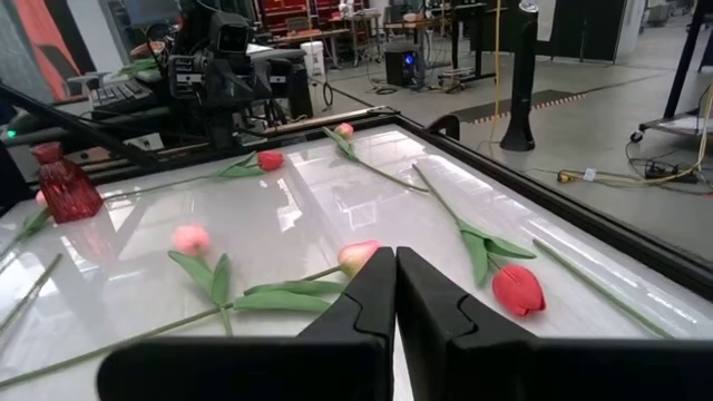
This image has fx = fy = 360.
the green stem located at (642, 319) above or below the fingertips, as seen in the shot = below
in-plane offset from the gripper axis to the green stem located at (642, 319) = right 20 cm and down 12 cm
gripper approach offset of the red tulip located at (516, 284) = 15 cm
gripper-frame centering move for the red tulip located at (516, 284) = right 12 cm and down 11 cm
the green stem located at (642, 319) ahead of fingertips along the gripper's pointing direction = 13 cm
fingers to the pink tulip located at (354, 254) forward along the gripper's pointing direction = 20 cm
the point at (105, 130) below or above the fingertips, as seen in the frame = above
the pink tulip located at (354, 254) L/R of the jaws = left
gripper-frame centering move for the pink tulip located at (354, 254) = left 2 cm and down 11 cm
